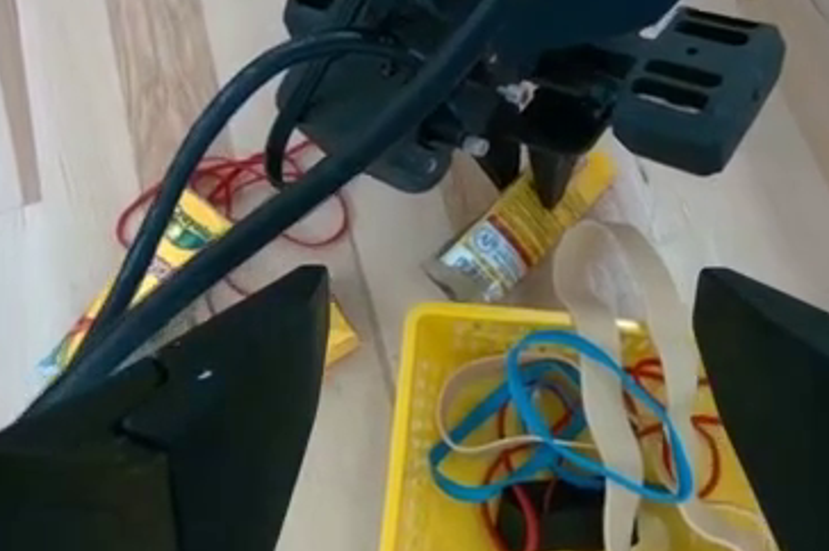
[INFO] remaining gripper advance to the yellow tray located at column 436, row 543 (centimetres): 12.4
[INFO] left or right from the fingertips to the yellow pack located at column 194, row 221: left
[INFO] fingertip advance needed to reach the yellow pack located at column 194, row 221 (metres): 0.190
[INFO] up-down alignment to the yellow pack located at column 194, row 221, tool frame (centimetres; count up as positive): -7.6
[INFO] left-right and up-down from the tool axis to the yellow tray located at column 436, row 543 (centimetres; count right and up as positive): -1.4, -18.4
